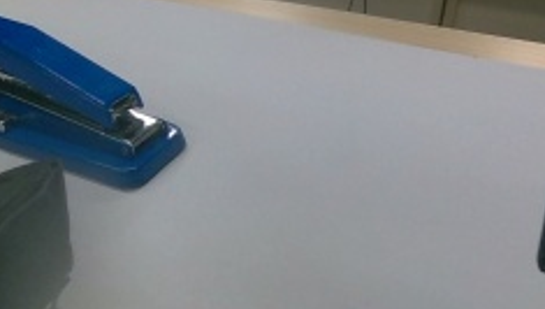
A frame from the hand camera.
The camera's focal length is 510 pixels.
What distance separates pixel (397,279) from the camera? Approximately 19.9cm.
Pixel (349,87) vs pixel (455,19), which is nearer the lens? Pixel (349,87).
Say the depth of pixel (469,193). Approximately 24.1cm.
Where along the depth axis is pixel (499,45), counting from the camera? Approximately 43.3cm.
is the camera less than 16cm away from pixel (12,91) No.
